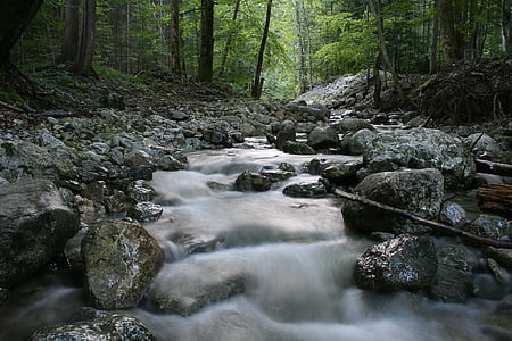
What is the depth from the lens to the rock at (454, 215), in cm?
327.7
